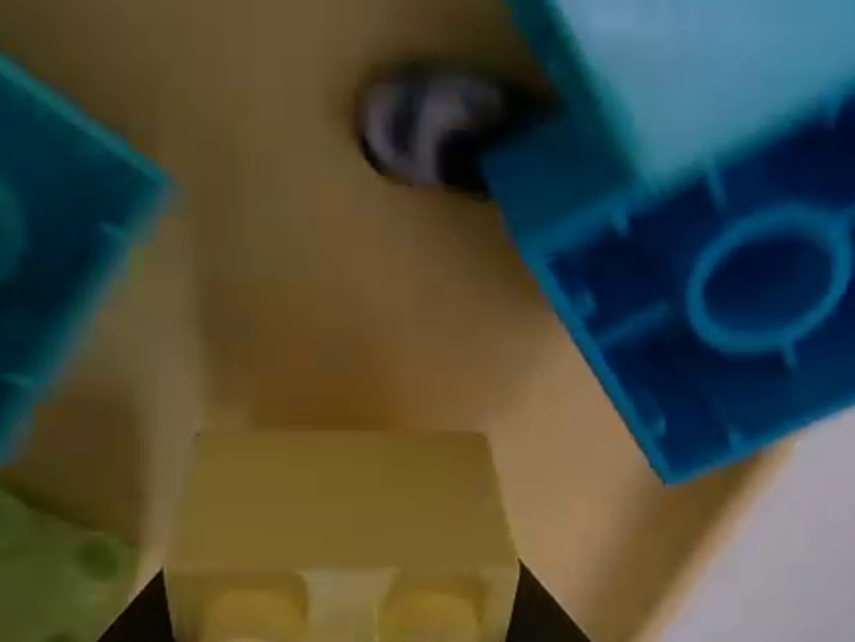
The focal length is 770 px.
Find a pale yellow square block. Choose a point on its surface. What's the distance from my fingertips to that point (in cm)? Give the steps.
Where the fingertips would meet: pixel (338, 597), depth: about 9.5 cm
Pale yellow square block: pixel (342, 571), depth: about 7.1 cm
Forward = object depth - fingertip depth = 7.1 - 9.5 = -2.4 cm
Right of the fingertips: about 0.0 cm
Down from the fingertips: about -1.1 cm
Distance = sqrt(forward^2 + right^2 + down^2) = sqrt((-2.4)^2 + 0.0^2 + (-1.1)^2) = 2.6 cm
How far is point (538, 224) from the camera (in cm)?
6.5
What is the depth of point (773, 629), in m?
0.138
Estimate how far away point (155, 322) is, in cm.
10.1
